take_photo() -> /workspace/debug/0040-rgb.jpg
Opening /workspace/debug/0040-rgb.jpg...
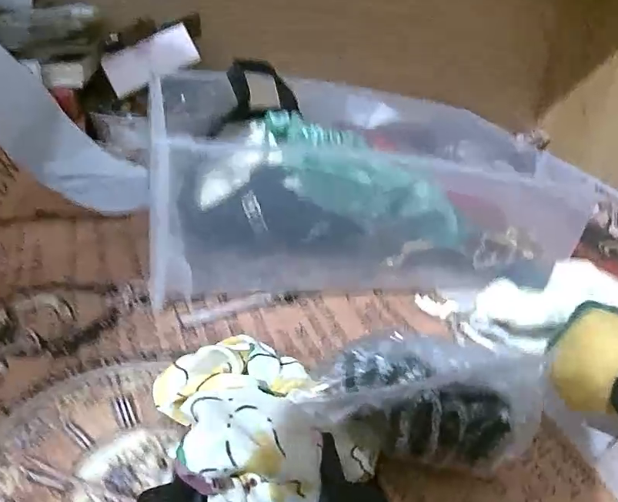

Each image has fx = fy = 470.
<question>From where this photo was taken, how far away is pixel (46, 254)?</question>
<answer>22.5 cm</answer>
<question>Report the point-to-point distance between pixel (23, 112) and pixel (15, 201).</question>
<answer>7.5 cm</answer>
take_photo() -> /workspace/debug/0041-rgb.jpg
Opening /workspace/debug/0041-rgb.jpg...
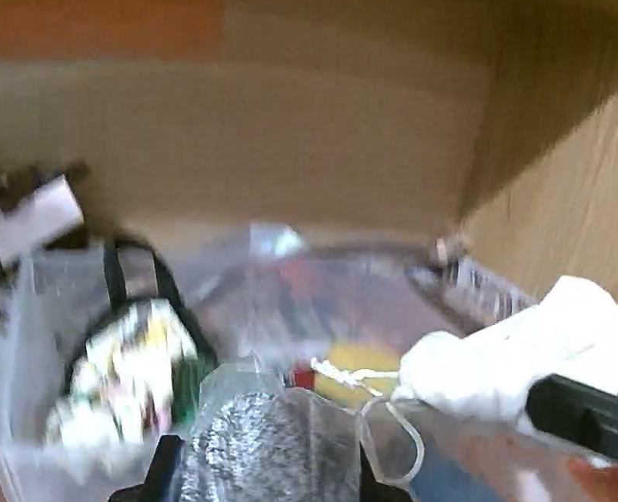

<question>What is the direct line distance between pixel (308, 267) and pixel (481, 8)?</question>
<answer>35.2 cm</answer>
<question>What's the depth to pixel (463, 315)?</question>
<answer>47.0 cm</answer>
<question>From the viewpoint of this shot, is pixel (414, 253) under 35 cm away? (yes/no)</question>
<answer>No</answer>
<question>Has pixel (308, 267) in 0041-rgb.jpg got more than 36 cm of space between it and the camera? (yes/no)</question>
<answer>Yes</answer>
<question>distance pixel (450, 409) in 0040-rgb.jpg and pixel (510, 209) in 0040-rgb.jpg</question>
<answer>14.6 cm</answer>
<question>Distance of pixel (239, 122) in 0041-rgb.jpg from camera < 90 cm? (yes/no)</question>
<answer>Yes</answer>
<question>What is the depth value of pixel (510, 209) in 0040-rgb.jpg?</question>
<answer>23.3 cm</answer>
